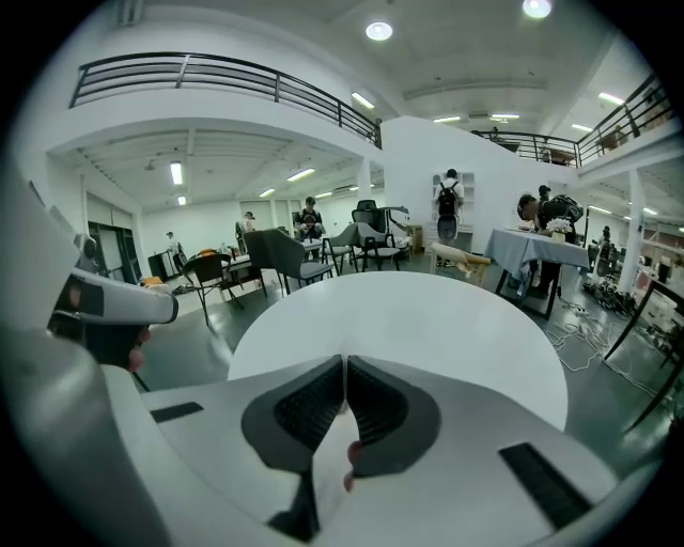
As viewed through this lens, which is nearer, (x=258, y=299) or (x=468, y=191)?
(x=258, y=299)

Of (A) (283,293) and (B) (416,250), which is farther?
(B) (416,250)

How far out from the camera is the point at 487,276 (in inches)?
86.85

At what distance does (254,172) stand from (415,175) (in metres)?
4.492

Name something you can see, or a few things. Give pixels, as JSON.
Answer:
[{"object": "red scrap", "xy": [351, 453]}]

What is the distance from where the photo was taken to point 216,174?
327.2 centimetres

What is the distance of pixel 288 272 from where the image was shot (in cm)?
133.5

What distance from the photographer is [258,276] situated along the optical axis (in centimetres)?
234.8

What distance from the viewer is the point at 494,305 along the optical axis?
279 mm

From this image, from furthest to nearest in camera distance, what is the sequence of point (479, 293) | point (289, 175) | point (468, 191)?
1. point (289, 175)
2. point (468, 191)
3. point (479, 293)

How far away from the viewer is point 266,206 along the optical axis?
5.534m

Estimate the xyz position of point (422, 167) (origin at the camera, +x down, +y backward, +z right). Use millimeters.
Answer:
(-2759, -3348, 1949)

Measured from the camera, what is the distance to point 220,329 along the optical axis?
1.338 meters

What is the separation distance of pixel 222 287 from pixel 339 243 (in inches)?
66.63

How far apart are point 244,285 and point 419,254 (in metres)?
3.797

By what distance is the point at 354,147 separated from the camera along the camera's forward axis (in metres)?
3.096

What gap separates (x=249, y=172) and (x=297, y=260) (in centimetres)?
462.4

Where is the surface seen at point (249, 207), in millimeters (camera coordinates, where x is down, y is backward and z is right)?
(-2639, -5321, -3579)
